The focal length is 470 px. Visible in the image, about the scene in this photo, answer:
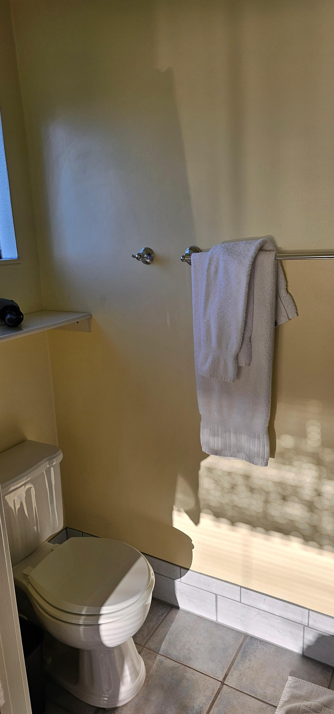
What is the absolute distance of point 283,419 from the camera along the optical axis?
4.94 feet

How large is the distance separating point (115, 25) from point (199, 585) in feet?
6.46

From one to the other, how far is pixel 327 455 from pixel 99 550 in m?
0.81

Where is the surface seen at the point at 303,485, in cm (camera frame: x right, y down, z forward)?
(44, 41, 151)

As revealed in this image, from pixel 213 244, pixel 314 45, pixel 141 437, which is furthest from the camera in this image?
pixel 141 437

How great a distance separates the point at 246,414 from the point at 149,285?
1.81 ft

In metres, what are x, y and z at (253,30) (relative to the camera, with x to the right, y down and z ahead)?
(0.24, -0.89, 1.29)

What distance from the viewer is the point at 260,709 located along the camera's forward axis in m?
1.45

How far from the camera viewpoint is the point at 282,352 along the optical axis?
1.46 meters

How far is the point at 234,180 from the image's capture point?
141 centimetres

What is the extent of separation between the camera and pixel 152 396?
1735mm

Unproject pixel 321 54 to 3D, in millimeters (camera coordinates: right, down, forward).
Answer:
(400, -787, 1226)

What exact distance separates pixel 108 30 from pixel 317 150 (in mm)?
794

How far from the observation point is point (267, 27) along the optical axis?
4.16ft

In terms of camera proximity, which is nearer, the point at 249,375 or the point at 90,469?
the point at 249,375

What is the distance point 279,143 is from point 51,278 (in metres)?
0.98

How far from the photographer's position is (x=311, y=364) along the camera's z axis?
4.68 ft

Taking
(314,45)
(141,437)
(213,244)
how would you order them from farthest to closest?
(141,437)
(213,244)
(314,45)

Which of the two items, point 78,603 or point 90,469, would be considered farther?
point 90,469

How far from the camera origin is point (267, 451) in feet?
4.86

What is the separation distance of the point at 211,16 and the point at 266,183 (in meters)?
0.49

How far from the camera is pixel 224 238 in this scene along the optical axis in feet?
4.82
